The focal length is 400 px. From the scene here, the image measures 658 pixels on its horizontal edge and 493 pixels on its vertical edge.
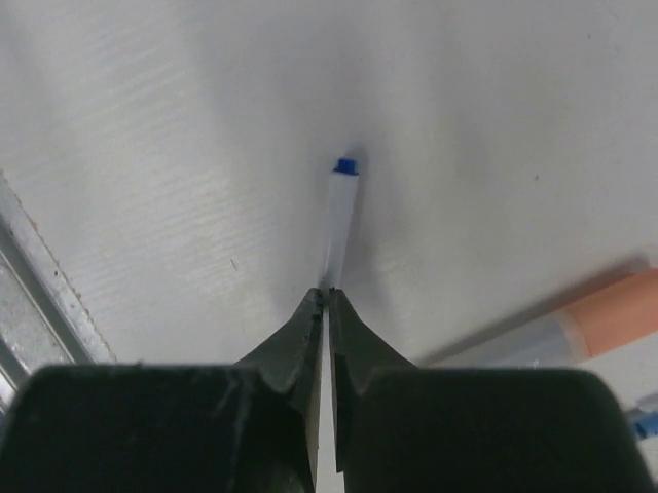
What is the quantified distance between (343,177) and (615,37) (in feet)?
0.34

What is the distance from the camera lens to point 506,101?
141 millimetres

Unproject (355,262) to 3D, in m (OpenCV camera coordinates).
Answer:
(0.010, 0.005, 0.156)

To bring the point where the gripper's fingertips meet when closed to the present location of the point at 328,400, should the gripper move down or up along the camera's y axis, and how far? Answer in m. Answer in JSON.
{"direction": "down", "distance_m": 0.048}

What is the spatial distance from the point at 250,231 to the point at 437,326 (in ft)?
0.28

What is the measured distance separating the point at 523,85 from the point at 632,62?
0.127 feet

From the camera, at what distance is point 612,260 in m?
0.16

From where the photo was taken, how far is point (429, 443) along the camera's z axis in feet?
0.10

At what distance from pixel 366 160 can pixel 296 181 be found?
0.087ft

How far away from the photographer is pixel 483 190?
15.0 cm

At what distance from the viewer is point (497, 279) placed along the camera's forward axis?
0.16 m

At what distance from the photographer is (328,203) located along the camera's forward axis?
0.489 feet

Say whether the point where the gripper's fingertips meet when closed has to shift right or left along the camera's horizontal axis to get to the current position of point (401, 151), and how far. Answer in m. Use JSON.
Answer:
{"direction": "right", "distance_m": 0.027}

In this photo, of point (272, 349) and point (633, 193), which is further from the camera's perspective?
point (633, 193)

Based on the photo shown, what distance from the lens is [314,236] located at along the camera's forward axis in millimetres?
153

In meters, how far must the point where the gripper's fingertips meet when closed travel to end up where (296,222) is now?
0.03

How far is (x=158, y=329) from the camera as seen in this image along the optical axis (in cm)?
16.2

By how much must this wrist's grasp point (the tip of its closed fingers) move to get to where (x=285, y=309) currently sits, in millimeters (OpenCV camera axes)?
(-17, 7, 12)

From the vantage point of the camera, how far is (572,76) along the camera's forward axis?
13.9 cm

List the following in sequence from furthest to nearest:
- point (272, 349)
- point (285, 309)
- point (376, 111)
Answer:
point (285, 309) → point (376, 111) → point (272, 349)

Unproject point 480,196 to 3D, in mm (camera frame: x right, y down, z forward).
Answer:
(57, -20, 151)

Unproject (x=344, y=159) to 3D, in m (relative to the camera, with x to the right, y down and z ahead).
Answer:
(0.005, -0.032, 0.144)

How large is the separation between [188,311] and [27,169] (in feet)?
0.25

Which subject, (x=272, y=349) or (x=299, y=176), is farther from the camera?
(x=299, y=176)

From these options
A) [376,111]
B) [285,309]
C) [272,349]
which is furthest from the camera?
[285,309]

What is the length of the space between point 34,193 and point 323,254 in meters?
0.11

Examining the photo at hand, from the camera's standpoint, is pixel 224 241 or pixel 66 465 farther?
pixel 224 241
